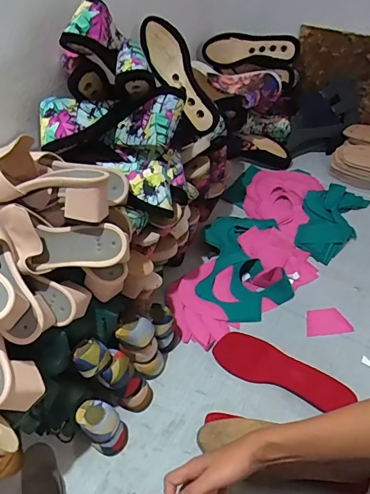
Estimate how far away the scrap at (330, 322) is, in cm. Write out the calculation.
Edge pixels: (306, 332), (353, 327)
Real size ≈ 8.7 cm
Size in pixels = √((353 − 306)² + (332 − 327)²) = 47 px
Focal length ≈ 410 px
Distance = focal length × real size ÷ size in pixels = 410 × 8.7 ÷ 47 = 75.9 cm
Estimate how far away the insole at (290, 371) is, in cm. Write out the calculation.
Edge pixels: (215, 344), (356, 402)
Real size ≈ 25.5 cm
Size in pixels = √((356 − 215)² + (402 − 344)²) = 152 px
Distance = focal length × real size ÷ size in pixels = 410 × 25.5 ÷ 152 = 68.8 cm
